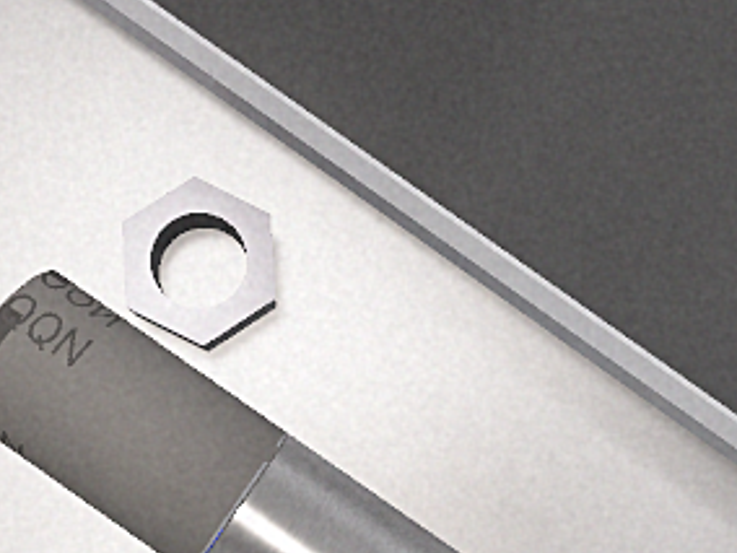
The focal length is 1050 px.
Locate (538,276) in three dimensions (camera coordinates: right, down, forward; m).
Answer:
(0.015, 0.000, 0.091)

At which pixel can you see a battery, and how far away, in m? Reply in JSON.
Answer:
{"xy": [247, 510], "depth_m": 0.080}

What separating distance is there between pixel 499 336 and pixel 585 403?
1.0 centimetres

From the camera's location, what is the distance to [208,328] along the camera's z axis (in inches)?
3.51

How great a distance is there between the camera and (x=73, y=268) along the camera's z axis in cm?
9.6

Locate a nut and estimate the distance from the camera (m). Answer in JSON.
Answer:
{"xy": [177, 221], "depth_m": 0.092}

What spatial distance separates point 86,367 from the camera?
0.265 ft

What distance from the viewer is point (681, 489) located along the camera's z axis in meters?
0.097

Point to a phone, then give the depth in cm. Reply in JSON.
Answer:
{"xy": [600, 99], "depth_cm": 9.3}

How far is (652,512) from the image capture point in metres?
0.097

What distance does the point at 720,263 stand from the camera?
3.63 inches

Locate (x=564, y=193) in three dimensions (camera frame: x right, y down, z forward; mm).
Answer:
(17, -7, 92)

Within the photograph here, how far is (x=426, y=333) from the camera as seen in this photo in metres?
0.097

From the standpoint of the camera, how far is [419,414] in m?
0.096
